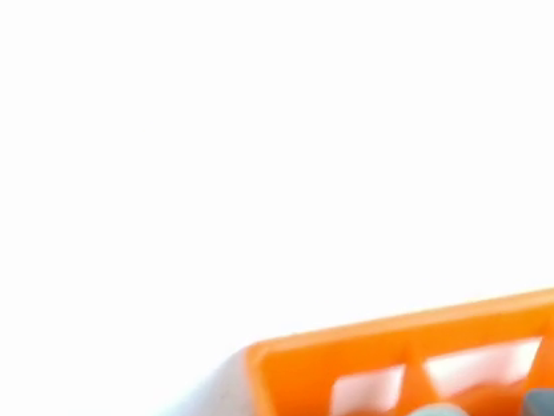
Q: What's the depth to pixel (89,114) in cm?
A: 25.0 cm
Q: Distance of pixel (510,46) from the lens in cm?
A: 28.3 cm
Q: Would you say pixel (417,359) sits under 60 cm away from the camera? (yes/no)
A: Yes
Q: I'd like the distance from the camera to pixel (160,355). [cm]
A: 30.6 cm
Q: What is the distance between the camera and pixel (494,395) in cm?
A: 39.0 cm
Q: Distance of pixel (418,66) from the lens in cm?
A: 27.6 cm
Q: How far from the camera would you say pixel (232,291) is in cm?
A: 30.6 cm
